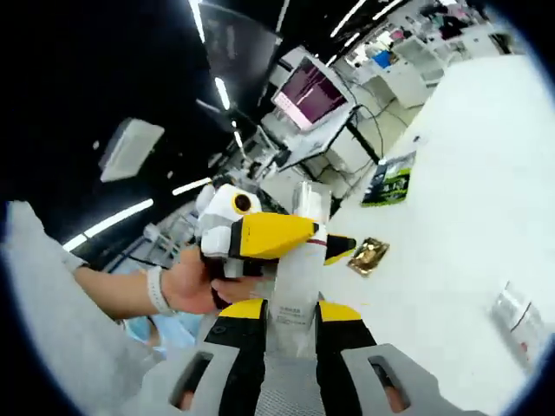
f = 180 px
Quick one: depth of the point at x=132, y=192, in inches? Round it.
The camera is 111 in from the point at x=132, y=192.
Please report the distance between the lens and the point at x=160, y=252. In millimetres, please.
Roughly 4151 mm from the viewpoint.
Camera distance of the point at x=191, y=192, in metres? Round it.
Estimated at 5.11 m.
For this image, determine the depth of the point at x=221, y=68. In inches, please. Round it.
Approximately 24 in.
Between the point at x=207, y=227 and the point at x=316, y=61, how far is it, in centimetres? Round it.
Just about 61 cm.
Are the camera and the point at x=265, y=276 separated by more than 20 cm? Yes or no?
No.
